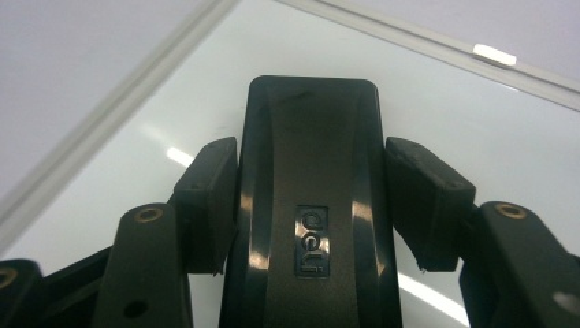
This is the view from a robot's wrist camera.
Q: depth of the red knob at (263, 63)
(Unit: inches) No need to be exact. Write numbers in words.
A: no red knob visible
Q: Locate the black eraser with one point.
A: (311, 205)
